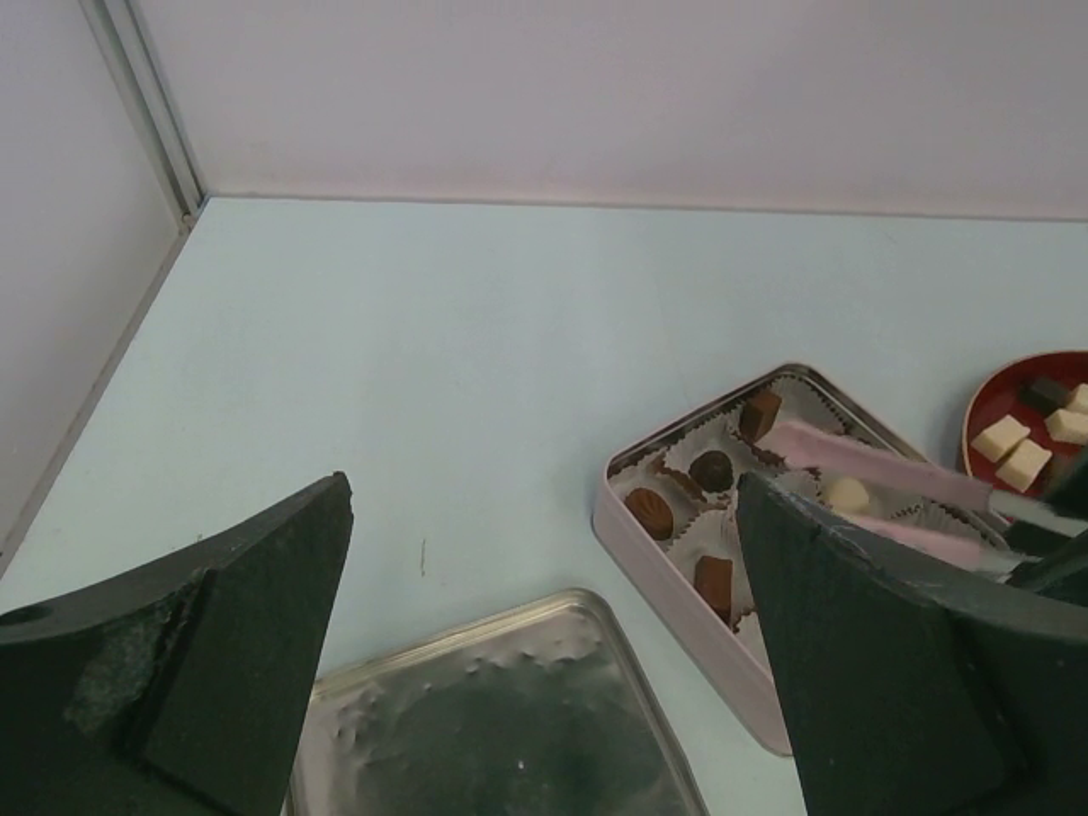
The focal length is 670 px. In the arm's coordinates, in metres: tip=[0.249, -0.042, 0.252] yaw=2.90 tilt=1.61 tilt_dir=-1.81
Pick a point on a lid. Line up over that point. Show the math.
Lid: at (493, 731)
Spot straight below the gripper: (527, 771)
Offset right in the image ≈ -0.018 m
Offset up in the image ≈ 0.018 m
Image right, in the arm's axes = (cos(yaw), sin(yaw)) = (cos(2.90), sin(2.90)) = (-0.971, 0.239)
Image up, in the arm's axes = (-sin(yaw), cos(yaw)) = (-0.239, -0.971)
Move = offset right · image right + offset up · image up = -0.018 · (-0.971, 0.239) + 0.018 · (-0.239, -0.971) = (0.013, -0.022) m
Goal = tip + move = (0.249, -0.042) + (0.013, -0.022) = (0.262, -0.064) m
Length of the move = √(0.013² + (-0.022)²) = 0.026 m
Lined up to begin with (within 0.02 m)? 0.026 ≥ 0.02, so no
